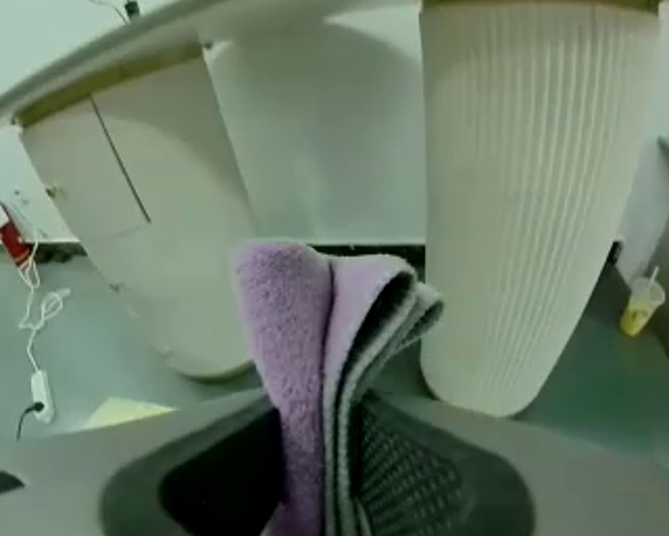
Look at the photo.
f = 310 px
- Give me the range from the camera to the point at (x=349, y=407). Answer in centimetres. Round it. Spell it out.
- Ten centimetres
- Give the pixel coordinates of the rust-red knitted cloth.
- Not in this picture
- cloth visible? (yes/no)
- Yes
